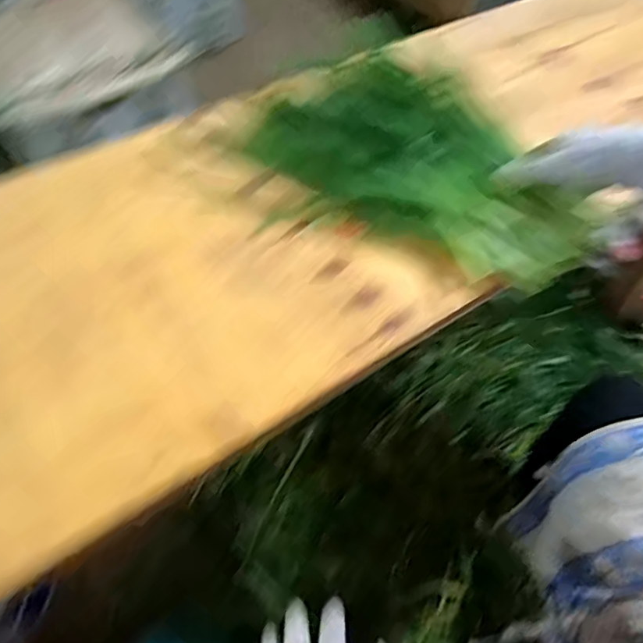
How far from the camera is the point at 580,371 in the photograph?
1.119m

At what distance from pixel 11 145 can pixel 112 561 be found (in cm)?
100.4

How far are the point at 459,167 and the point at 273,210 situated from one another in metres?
0.207

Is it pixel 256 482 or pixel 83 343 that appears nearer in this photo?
pixel 83 343

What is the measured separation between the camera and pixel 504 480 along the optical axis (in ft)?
3.074

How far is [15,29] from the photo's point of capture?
75.16 inches

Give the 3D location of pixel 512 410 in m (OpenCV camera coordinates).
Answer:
(0.377, 0.173, 1.016)

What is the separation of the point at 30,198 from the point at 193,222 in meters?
0.195

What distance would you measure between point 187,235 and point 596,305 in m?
0.983

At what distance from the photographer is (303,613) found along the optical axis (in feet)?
1.354

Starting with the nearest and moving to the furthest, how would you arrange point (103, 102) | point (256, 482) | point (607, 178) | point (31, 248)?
point (607, 178) → point (31, 248) → point (256, 482) → point (103, 102)

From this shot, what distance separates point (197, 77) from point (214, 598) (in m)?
1.712

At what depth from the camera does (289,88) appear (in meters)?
0.702

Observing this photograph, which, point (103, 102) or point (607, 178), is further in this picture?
point (103, 102)

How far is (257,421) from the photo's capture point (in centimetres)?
43.9

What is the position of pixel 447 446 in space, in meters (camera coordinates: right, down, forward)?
(0.228, 0.224, 0.939)

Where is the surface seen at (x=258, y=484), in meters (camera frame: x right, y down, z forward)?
(-0.122, 0.321, 1.060)

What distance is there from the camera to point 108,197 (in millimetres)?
627

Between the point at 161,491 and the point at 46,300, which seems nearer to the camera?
the point at 161,491

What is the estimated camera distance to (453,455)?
93.4 cm

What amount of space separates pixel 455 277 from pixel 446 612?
21.70 inches

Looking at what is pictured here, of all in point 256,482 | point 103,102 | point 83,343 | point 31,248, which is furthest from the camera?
point 103,102

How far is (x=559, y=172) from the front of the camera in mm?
483
